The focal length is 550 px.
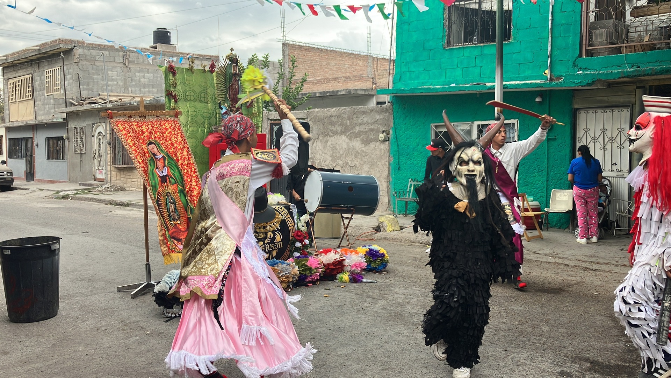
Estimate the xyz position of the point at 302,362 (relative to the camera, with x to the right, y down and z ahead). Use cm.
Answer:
(-22, 114, 364)

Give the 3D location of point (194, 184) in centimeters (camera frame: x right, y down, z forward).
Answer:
(-156, -4, 612)

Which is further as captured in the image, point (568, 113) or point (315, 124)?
point (315, 124)

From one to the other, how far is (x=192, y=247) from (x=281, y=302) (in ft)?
2.40

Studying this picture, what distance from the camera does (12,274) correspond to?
209 inches

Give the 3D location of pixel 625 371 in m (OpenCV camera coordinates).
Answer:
(2.12, 1.34, 4.05)

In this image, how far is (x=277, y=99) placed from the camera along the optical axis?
3918 millimetres

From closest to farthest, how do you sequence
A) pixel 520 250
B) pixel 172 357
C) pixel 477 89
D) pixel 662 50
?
pixel 172 357, pixel 520 250, pixel 662 50, pixel 477 89

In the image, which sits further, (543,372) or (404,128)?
(404,128)

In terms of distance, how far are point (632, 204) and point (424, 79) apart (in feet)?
16.8

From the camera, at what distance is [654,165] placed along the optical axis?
3.66 metres

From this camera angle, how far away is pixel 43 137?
28484 mm

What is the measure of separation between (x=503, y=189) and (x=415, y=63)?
23.4 ft

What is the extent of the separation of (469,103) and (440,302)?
8.80 m

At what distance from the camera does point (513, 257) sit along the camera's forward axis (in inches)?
159

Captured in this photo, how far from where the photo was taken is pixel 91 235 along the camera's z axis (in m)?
10.7

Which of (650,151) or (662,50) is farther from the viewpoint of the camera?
(662,50)

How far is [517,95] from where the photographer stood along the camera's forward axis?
11.3 meters

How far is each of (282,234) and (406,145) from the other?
6.88 metres

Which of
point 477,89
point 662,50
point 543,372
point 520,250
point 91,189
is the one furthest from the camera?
point 91,189

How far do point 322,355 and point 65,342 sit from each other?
2.29 meters

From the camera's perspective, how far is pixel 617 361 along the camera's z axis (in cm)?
427

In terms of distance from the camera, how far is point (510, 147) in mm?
6641
